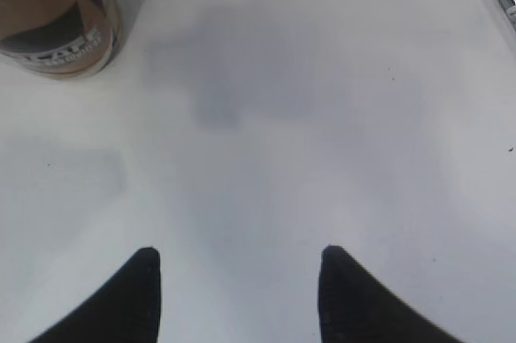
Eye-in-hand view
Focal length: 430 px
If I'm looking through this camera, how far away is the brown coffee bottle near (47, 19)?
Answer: I'd estimate 147 millimeters.
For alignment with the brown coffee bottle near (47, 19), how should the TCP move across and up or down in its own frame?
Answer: Approximately 65 millimeters to the left and 65 millimeters up.
